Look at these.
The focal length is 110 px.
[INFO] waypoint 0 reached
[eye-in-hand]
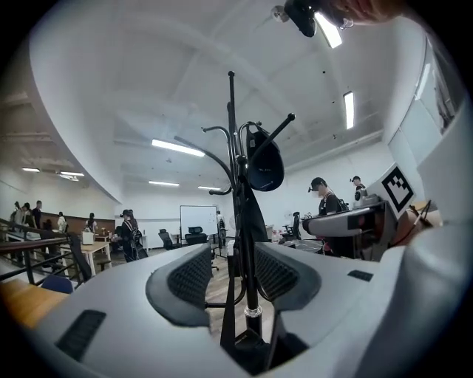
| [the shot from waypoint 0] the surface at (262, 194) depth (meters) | 5.0 |
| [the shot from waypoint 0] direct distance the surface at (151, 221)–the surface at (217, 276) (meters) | 4.1 |
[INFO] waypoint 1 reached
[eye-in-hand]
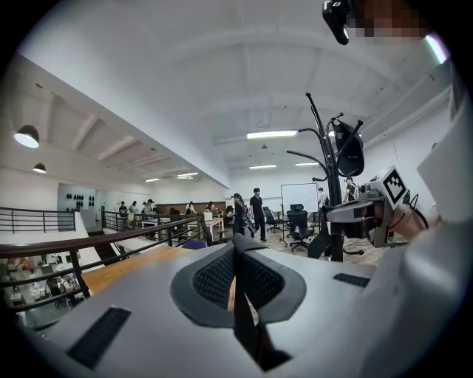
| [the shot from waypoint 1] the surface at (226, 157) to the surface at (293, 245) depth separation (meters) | 2.3 |
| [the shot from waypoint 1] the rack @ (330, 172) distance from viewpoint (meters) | 0.4 |
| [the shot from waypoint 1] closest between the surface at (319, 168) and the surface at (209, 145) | surface at (209, 145) |
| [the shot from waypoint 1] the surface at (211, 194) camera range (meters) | 5.6 |
